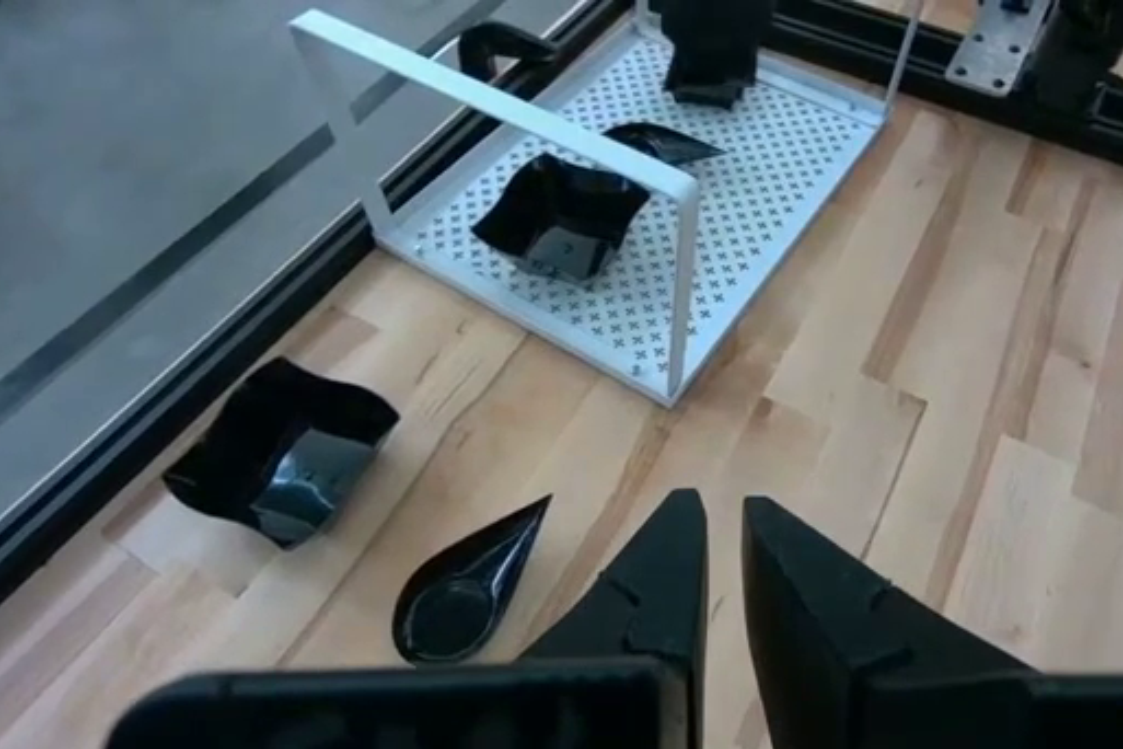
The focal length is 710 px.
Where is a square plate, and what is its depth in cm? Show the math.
Position in the image: (281, 450)
Opposite edges: (233, 520), (325, 379)
Span in the image = sqrt((325 - 233)^2 + (520 - 379)^2) = 168 px
Actual span: about 8.2 cm
Depth = focal length * actual span / span in the image = 710 * 8.2 / 168 = 34.7 cm
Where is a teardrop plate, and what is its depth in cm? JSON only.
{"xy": [469, 583], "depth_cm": 33.9}
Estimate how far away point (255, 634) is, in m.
0.335
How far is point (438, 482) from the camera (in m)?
0.379
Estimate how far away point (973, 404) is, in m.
0.414
